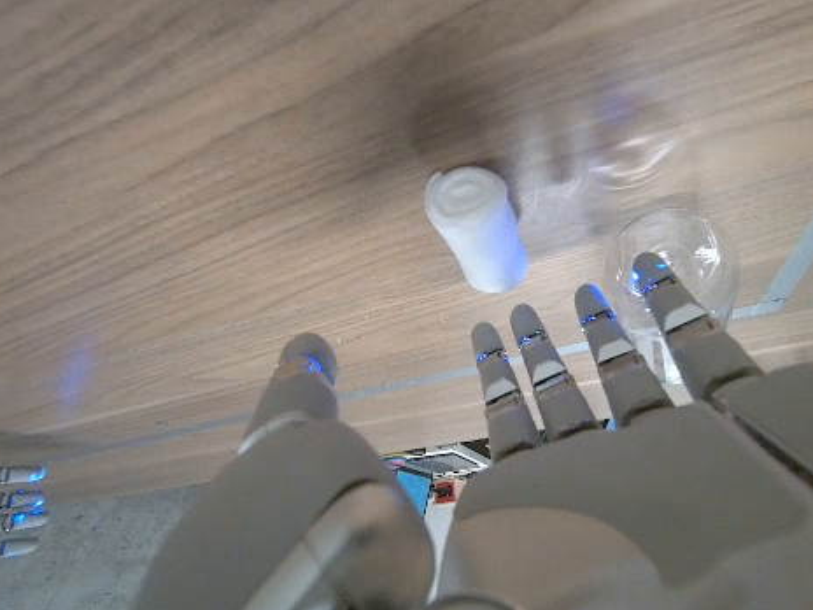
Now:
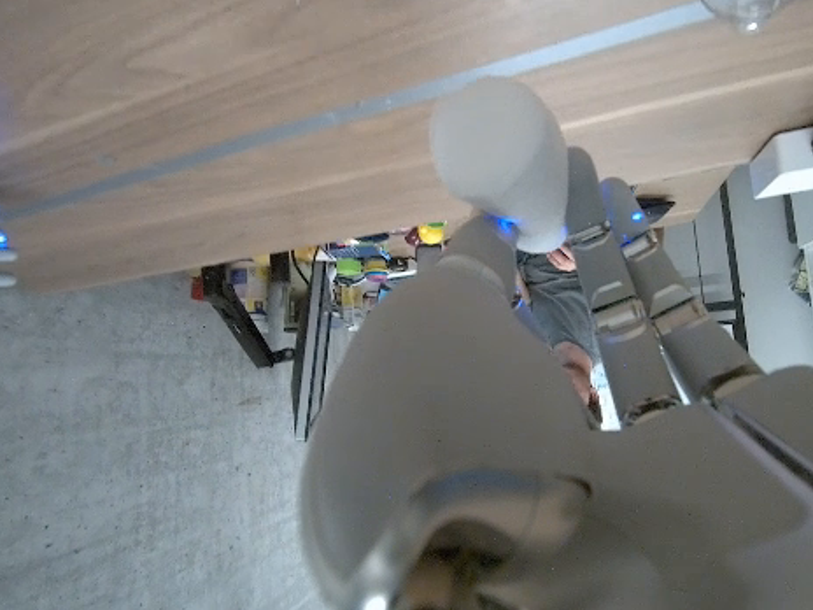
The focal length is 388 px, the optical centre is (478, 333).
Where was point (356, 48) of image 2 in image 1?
[384, 359]
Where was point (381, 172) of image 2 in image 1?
[401, 419]
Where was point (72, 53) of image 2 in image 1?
[150, 375]
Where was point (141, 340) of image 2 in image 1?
[148, 544]
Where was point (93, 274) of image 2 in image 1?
[120, 488]
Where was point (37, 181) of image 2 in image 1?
[93, 438]
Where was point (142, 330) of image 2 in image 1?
[153, 532]
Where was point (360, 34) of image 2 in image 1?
[387, 353]
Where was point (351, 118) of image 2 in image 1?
[376, 392]
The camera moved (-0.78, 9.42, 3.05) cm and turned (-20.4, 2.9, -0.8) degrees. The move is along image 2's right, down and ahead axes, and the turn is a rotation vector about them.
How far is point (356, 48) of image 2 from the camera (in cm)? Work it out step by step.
Match in image 1: (384, 359)
Lens distortion: small, but non-square pixels can throw off triangulation
Depth by eye ≈ 28.3 cm
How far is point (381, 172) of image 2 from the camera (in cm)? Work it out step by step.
Match in image 1: (401, 419)
Lens distortion: small, but non-square pixels can throw off triangulation
Depth by eye ≈ 45.1 cm
